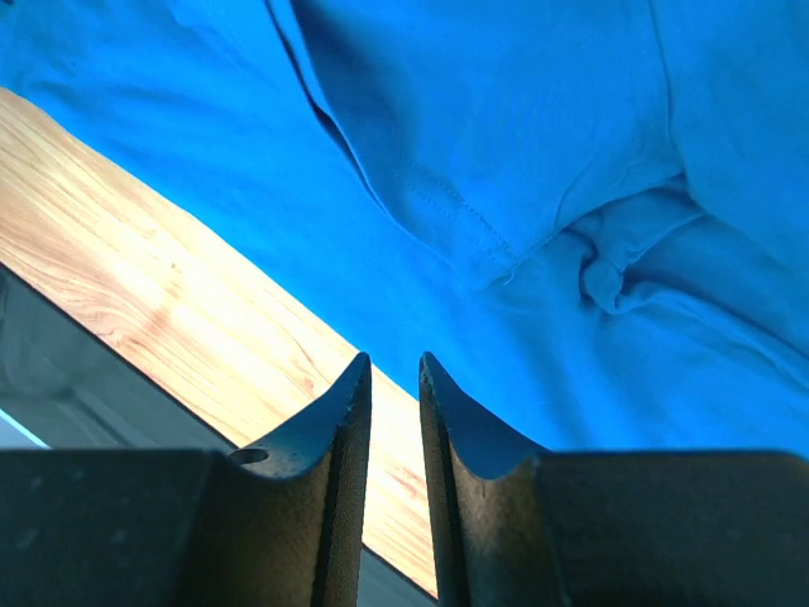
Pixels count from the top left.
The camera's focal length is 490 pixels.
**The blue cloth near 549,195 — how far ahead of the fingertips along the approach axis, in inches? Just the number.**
1.9

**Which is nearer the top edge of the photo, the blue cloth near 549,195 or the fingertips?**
the blue cloth near 549,195

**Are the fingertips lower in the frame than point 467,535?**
no

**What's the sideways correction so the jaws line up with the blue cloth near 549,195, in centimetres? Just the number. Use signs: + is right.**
+4.9

